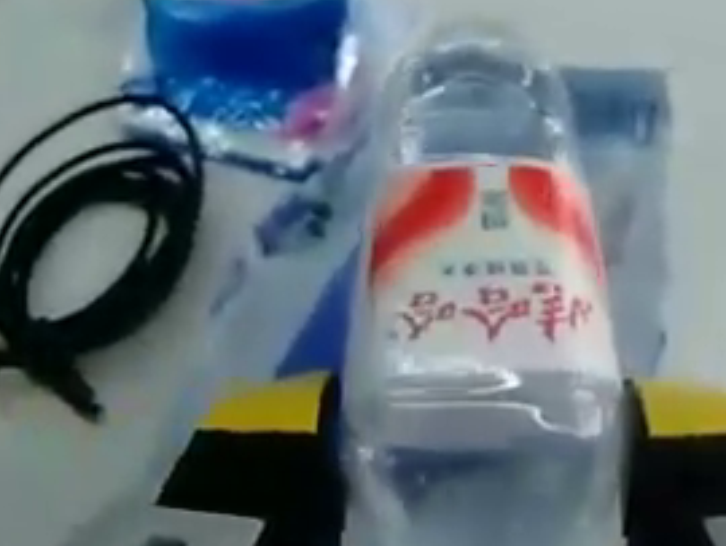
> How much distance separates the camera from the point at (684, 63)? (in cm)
19.9 centimeters from the camera.
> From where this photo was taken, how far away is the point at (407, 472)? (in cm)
The depth is 9.0 centimeters.
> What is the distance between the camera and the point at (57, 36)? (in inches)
I'd say 14.2 inches.
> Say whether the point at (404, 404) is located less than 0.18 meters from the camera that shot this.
Yes
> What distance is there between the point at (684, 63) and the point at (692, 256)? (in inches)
Around 3.9 inches, point to point.
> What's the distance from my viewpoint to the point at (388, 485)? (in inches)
3.6 inches, roughly.
